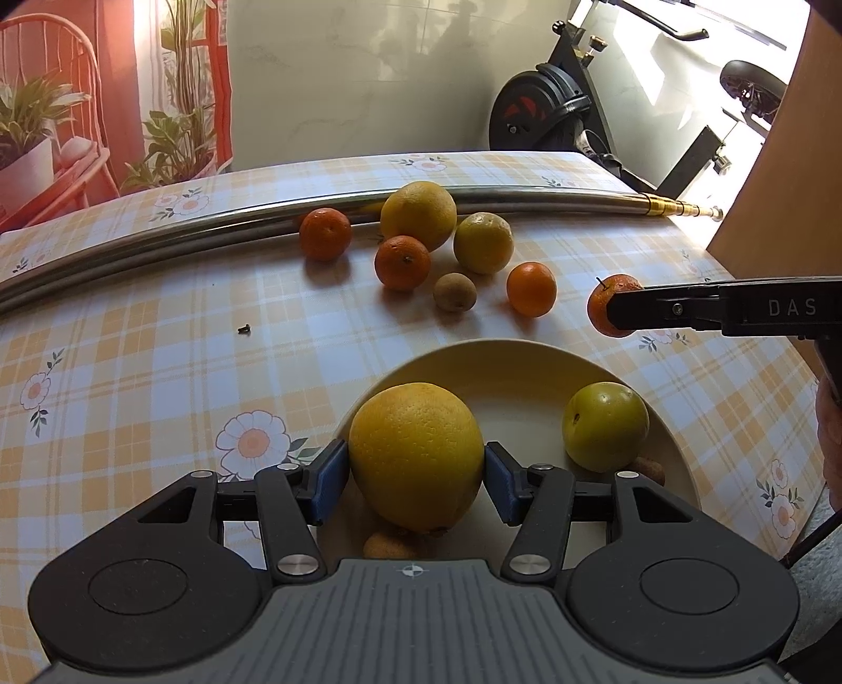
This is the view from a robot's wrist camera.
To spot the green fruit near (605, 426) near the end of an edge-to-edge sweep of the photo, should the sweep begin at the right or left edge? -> left
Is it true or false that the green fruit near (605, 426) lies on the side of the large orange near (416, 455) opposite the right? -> false
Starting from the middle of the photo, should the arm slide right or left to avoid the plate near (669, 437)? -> left
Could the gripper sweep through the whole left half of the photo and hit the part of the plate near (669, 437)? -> no
